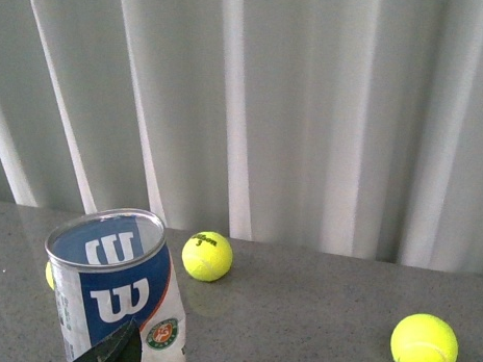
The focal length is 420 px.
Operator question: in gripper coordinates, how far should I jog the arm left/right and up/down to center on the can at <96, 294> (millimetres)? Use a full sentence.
To center the can at <96, 294> on the tool axis, the gripper moves 114 millimetres to the left and 82 millimetres down.
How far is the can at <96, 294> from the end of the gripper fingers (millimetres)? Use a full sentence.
The can at <96, 294> is located 186 millimetres from the end effector's fingertips.
